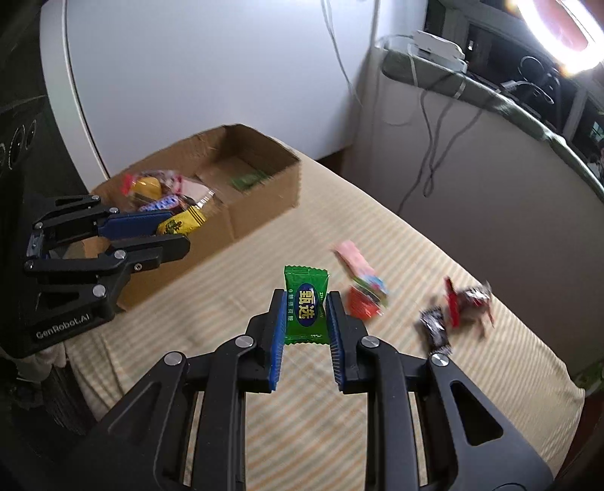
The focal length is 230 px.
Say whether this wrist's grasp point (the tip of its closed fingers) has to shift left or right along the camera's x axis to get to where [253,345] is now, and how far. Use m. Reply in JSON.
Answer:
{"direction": "left", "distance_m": 0.019}

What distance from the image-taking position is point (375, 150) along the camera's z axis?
1.982 ft

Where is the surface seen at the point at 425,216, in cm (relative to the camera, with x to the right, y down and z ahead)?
(33.6, -6.1, 57.8)

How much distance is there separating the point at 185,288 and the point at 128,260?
12.1 cm

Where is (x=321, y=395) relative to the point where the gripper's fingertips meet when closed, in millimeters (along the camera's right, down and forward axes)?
(13, 93, 30)

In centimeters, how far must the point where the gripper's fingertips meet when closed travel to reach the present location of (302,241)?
13.4

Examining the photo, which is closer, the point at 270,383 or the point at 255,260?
the point at 270,383

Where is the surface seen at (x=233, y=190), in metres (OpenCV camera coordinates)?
(-0.094, -0.065, 0.298)

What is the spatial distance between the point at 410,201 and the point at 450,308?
0.464 metres

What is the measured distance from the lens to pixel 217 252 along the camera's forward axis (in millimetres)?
241

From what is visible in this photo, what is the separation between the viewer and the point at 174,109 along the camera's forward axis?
279 millimetres

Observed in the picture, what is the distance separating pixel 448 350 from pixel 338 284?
0.135m

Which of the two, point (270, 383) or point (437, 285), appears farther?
point (437, 285)

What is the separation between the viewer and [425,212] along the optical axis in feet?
1.876

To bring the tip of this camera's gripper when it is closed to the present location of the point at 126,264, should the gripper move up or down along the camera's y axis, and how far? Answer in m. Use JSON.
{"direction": "up", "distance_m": 0.023}

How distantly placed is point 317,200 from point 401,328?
0.613 feet

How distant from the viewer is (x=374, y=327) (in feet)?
0.652

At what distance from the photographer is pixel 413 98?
17.08 inches

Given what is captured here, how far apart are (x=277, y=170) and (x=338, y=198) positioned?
0.090 m

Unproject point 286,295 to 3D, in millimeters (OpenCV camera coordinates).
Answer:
(-9, 29, 117)

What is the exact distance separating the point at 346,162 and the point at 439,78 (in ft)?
1.340

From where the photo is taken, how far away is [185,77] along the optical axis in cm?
25.2

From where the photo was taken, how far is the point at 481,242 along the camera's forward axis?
0.465m

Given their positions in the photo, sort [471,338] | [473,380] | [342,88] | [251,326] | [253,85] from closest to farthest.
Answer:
[251,326], [473,380], [471,338], [253,85], [342,88]

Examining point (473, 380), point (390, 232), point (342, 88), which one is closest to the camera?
point (473, 380)

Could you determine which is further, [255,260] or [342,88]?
[342,88]

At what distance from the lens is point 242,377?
0.211ft
